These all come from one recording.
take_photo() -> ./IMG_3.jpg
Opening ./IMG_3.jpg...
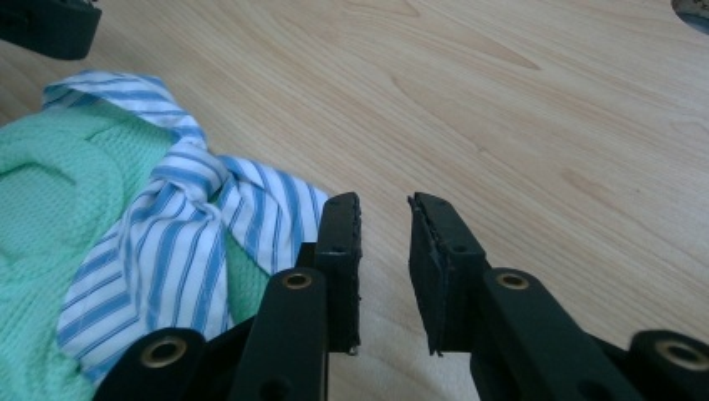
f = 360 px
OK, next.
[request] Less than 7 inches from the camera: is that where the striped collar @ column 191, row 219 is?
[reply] Yes
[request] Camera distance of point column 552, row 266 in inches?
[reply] 5.3
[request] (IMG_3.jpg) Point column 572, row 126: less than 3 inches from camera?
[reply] No
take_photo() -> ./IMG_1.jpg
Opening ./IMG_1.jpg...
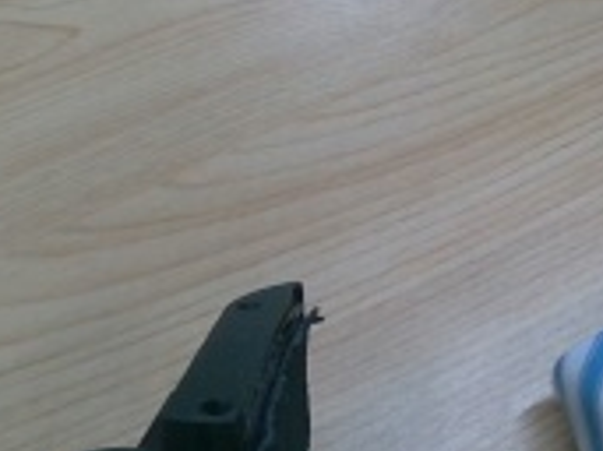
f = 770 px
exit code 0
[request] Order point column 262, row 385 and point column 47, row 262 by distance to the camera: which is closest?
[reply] point column 262, row 385
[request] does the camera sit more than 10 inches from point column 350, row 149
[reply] No
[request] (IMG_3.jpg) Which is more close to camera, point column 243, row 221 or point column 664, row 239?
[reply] point column 243, row 221
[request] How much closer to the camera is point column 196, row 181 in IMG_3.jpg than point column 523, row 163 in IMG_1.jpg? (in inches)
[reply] 2.3
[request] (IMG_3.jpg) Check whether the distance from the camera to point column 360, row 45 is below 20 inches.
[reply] Yes
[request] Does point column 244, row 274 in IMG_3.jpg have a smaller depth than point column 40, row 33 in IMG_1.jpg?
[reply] Yes
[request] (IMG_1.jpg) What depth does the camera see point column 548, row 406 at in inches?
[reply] 5.4
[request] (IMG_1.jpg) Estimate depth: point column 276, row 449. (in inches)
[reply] 3.3
